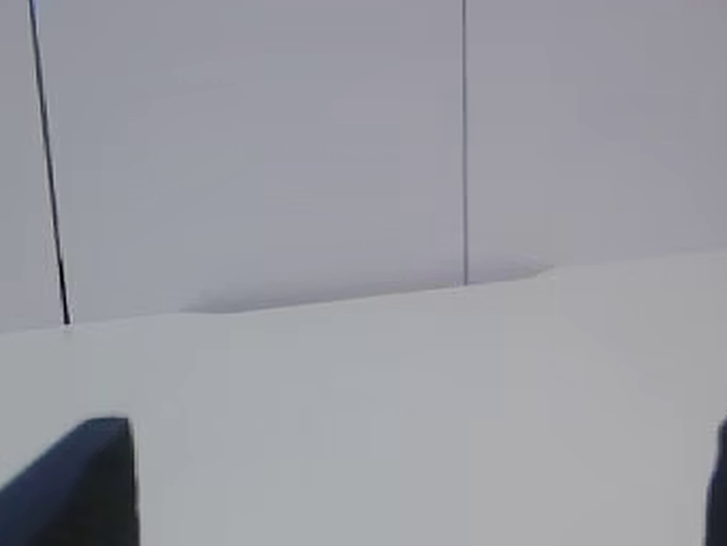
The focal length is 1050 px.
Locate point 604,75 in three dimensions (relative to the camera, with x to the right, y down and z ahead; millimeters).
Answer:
(253, -207, 1086)

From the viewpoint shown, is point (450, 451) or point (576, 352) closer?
point (450, 451)

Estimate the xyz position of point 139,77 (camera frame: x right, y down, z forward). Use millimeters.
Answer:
(-207, -181, 972)

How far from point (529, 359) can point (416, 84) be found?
1.031 ft

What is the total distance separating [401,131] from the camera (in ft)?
3.450

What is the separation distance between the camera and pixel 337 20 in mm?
1000

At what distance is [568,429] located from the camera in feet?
2.491

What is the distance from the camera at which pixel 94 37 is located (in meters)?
0.951

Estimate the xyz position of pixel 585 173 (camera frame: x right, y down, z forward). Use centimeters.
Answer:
(23.8, -10.6, 111.5)

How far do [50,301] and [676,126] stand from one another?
2.210 ft

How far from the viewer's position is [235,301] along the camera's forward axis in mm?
1066

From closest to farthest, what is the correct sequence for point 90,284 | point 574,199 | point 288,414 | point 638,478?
point 638,478
point 288,414
point 90,284
point 574,199

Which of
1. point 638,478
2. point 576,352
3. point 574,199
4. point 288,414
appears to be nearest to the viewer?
point 638,478

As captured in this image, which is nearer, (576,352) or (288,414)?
(288,414)

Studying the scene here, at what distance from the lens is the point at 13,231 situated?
988mm

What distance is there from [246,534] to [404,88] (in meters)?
0.530

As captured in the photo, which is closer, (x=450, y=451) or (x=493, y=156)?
(x=450, y=451)

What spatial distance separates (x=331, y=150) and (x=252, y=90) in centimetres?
9.9

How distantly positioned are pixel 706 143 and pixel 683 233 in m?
0.103

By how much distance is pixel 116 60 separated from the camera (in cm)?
96.2

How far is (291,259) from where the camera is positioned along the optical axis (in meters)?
1.066

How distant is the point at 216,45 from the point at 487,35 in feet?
0.890

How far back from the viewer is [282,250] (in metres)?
1.062
